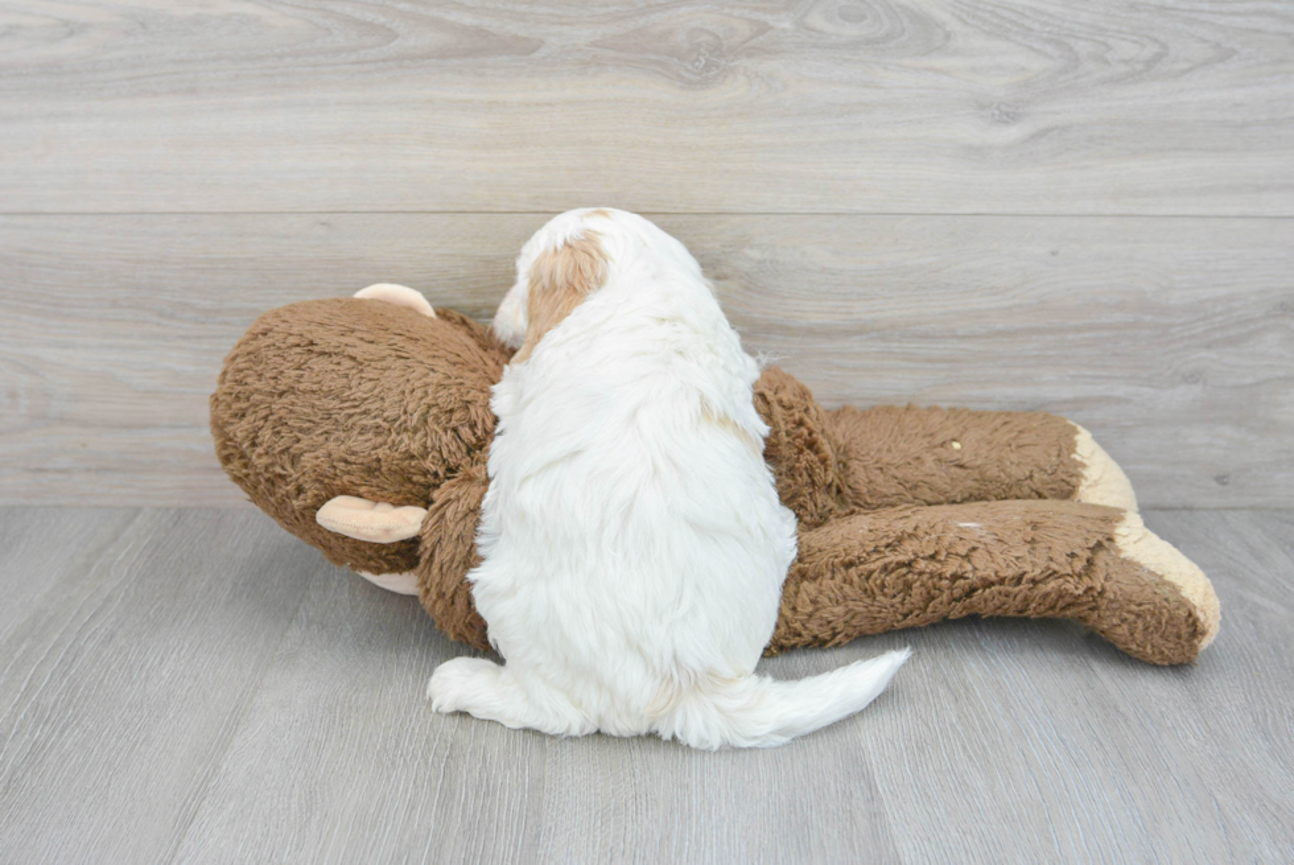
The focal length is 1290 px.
The spot at pixel (567, 93) or the spot at pixel (524, 556), which one's closer? Tell me briefly. Answer: The spot at pixel (524, 556) is closer.
The white puppy or the spot at pixel (971, 647), which one's closer? Tell me briefly. Answer: The white puppy is closer.
the depth at the spot at pixel (1203, 682) (centimetres)? Tell me briefly. Answer: Somewhere near 67.7cm.
